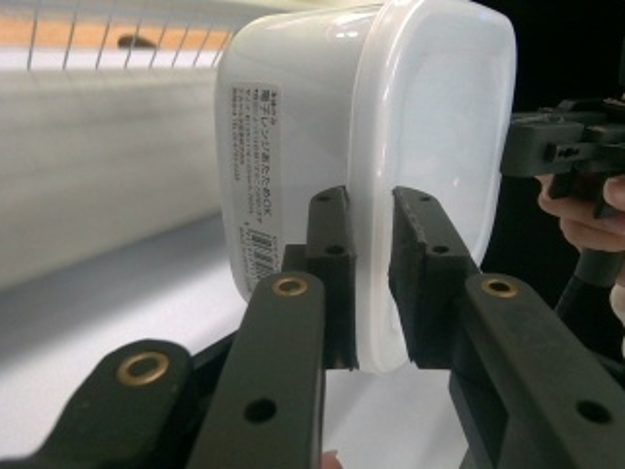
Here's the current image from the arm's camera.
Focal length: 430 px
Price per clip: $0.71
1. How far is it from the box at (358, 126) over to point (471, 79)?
3.1 in
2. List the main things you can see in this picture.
Lidded white container, black gripper, hand, wire rack
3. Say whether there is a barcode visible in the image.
Yes, there is.
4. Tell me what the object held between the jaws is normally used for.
Storing food
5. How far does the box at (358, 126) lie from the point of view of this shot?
4.7 in
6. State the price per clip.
The price per clip is $0.71.
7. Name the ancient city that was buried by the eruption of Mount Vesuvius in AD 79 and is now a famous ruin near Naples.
Pompeii
